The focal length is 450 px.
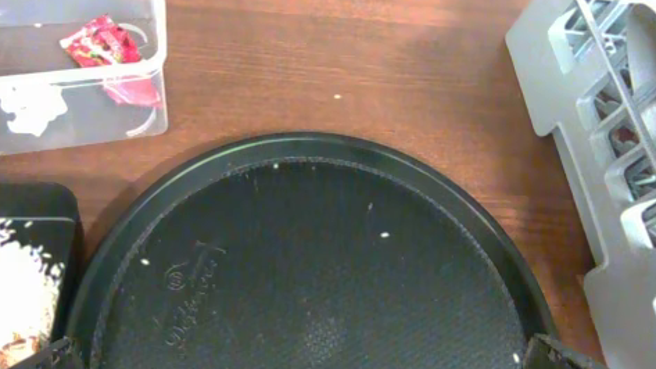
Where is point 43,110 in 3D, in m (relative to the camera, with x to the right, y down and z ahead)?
(-0.212, -0.055, 0.327)

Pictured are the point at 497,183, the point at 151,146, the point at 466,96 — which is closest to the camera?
the point at 151,146

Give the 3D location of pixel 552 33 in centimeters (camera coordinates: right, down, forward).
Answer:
(22.9, -15.4, 47.4)

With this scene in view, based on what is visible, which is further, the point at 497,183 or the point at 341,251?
the point at 497,183

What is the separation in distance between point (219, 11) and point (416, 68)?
227mm

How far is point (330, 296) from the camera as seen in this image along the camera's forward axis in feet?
1.162

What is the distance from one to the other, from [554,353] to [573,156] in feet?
1.293

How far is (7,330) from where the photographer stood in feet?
0.973

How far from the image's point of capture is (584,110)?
0.425 meters

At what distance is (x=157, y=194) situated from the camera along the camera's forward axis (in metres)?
0.355

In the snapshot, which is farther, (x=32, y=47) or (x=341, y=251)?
(x=32, y=47)

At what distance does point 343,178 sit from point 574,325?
0.762ft

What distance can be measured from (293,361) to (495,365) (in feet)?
0.518

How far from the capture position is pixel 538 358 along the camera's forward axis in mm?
90

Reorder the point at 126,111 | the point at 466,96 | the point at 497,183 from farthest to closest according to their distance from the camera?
the point at 466,96 → the point at 497,183 → the point at 126,111

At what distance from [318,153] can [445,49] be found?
0.225 meters

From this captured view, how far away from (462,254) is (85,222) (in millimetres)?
316

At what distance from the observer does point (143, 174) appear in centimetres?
38.4

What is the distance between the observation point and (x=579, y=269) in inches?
16.13

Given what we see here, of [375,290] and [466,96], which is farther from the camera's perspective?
[466,96]

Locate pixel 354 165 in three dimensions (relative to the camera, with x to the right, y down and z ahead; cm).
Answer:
(2.4, -1.7, 41.8)

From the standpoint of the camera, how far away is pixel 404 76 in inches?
19.52

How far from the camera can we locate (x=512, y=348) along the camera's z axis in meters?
0.358
